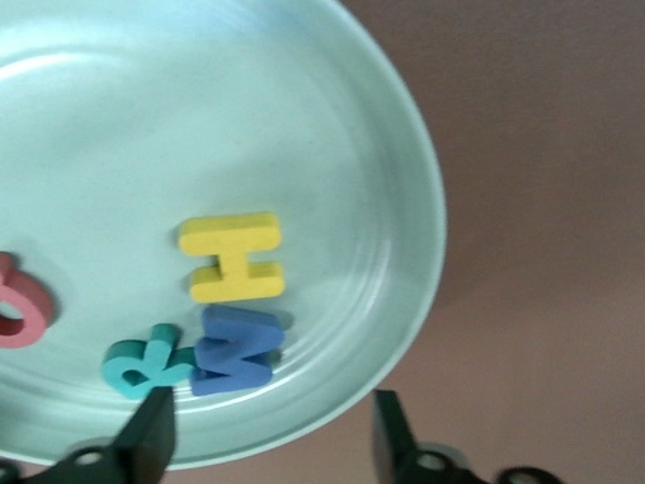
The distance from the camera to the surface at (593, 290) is 21 cm.
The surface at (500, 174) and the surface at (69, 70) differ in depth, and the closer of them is the surface at (69, 70).
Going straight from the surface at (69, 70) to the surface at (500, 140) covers 13 cm.
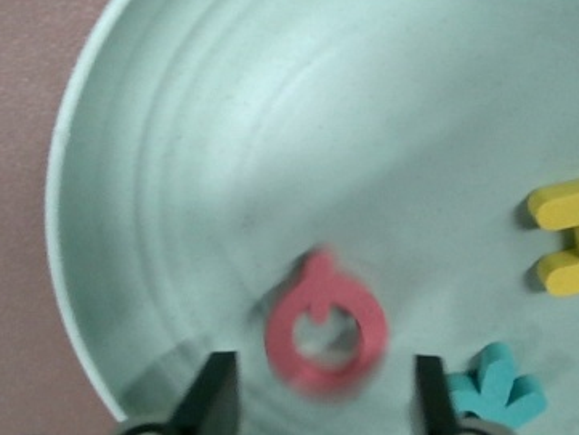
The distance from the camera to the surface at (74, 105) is 14 cm.
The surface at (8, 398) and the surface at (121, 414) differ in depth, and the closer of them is the surface at (121, 414).
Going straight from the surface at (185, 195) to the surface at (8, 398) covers 9 cm.
